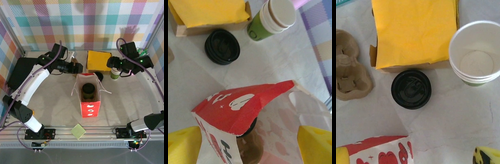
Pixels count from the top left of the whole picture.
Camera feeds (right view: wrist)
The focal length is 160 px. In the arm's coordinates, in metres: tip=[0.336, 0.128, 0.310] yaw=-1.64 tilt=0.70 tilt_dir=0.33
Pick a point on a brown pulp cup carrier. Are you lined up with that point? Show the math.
Brown pulp cup carrier: at (341, 62)
Going straight down, the gripper lands at: (451, 131)
Offset right in the image ≈ -0.260 m
Offset up in the image ≈ 0.173 m
Image right, in the arm's axes = (cos(yaw), sin(yaw)) = (cos(-1.64), sin(-1.64)) = (-0.069, -0.998)
Image up, in the arm's axes = (-sin(yaw), cos(yaw)) = (0.998, -0.069)
Move = offset right · image right + offset up · image up = -0.260 · (-0.069, -0.998) + 0.173 · (0.998, -0.069) = (0.191, 0.248) m
Target = tip + move = (0.336, 0.128) + (0.191, 0.248) = (0.527, 0.376) m
Distance to move = √(0.191² + 0.248²) = 0.313 m
Lined up (within 0.02 m)? 0.313 ≥ 0.02, so no
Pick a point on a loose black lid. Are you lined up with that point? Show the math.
Loose black lid: at (411, 88)
Going straight down, the gripper lands at: (451, 131)
Offset right in the image ≈ -0.084 m
Offset up in the image ≈ 0.098 m
Image right, in the arm's axes = (cos(yaw), sin(yaw)) = (cos(-1.64), sin(-1.64)) = (-0.069, -0.998)
Image up, in the arm's axes = (-sin(yaw), cos(yaw)) = (0.998, -0.069)
Move = offset right · image right + offset up · image up = -0.084 · (-0.069, -0.998) + 0.098 · (0.998, -0.069) = (0.104, 0.077) m
Target = tip + move = (0.336, 0.128) + (0.104, 0.077) = (0.440, 0.205) m
Distance to move = √(0.104² + 0.077²) = 0.129 m
Lined up (within 0.02 m)? 0.129 ≥ 0.02, so no
